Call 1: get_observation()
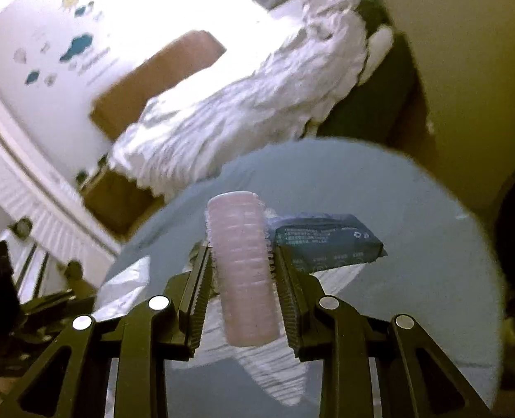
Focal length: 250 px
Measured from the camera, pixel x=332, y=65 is 0.74 m away.
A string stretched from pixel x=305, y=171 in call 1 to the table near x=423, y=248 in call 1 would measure 0.18 m.
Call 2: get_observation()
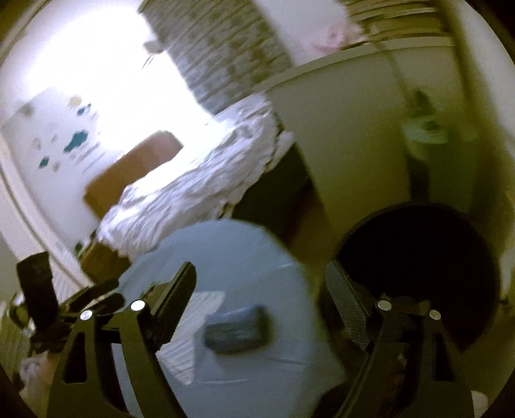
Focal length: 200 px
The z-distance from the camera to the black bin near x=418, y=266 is 0.30 m.
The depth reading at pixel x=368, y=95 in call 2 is 0.37 m.
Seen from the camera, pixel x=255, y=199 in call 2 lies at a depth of 0.84 m.
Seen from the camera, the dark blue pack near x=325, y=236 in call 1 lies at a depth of 0.13 m.
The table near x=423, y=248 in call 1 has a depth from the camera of 0.17 m.
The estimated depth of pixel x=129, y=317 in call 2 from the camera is 0.06 m.
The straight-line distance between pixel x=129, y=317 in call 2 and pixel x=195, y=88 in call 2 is 2.43 m.
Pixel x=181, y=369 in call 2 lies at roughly 0.18 m from the camera.
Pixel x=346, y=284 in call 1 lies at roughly 0.20 m from the camera.
